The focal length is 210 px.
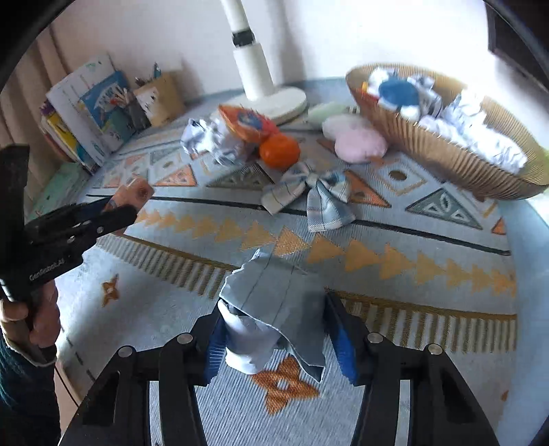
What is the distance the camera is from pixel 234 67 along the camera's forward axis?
0.30 m

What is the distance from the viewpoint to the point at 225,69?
1.001 feet

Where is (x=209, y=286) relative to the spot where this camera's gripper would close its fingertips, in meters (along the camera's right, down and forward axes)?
(-0.050, -0.005, 0.017)

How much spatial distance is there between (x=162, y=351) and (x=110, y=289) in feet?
0.54

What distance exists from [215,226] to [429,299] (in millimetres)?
174

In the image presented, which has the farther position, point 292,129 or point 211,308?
point 292,129

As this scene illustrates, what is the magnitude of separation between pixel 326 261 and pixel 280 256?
1.25 inches

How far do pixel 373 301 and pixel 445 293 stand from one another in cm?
5.5

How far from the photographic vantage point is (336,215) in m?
0.14

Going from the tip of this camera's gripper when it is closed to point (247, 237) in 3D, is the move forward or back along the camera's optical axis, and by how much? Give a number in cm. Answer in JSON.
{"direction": "forward", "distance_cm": 3.2}

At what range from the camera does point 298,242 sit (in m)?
0.15

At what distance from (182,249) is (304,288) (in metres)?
0.12

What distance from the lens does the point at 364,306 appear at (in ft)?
0.38

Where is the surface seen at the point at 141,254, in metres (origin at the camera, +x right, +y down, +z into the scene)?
(-0.135, 0.012, 0.179)

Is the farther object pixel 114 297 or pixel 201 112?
pixel 201 112

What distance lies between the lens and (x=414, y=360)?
6.2cm

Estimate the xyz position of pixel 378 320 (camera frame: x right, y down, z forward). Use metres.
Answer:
(0.061, 0.047, 0.110)

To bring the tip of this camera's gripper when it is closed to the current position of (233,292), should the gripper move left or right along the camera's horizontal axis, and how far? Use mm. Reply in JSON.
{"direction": "left", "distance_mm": 21}

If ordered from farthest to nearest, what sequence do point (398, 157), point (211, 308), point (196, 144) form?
point (196, 144) → point (398, 157) → point (211, 308)

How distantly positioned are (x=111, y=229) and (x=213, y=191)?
106mm

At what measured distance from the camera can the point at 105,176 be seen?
333 mm

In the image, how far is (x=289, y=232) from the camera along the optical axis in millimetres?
156

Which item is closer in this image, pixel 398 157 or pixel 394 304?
pixel 394 304

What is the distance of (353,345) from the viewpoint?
0.07 metres

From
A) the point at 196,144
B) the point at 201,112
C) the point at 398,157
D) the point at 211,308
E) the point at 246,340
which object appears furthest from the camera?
the point at 201,112

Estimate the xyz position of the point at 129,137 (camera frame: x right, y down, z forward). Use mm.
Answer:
(-408, -293, 429)

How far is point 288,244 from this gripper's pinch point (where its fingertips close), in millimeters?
42
